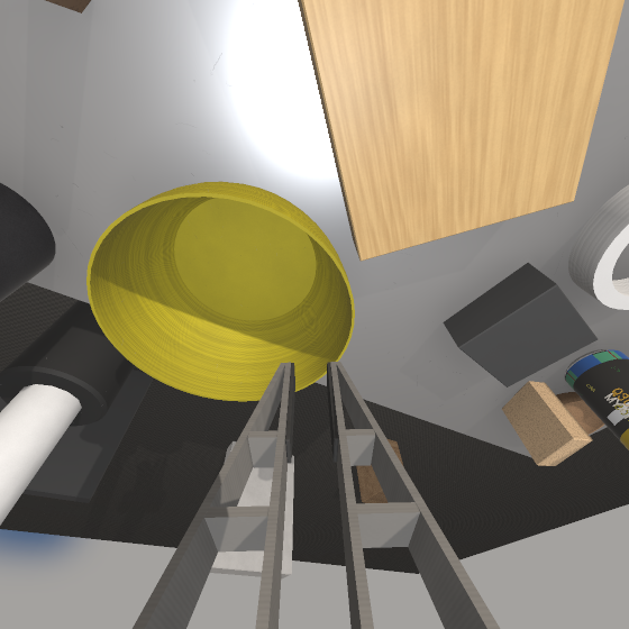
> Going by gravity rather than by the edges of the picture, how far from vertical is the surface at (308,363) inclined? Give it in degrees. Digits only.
6
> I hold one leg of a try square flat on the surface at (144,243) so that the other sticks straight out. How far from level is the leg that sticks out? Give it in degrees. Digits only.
19
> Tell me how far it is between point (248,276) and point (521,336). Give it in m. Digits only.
0.212
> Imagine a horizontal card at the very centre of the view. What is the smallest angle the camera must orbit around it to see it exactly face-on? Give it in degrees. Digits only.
38
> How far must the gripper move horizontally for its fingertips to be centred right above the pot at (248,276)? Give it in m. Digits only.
0.050
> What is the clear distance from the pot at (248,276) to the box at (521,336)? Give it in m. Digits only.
0.105
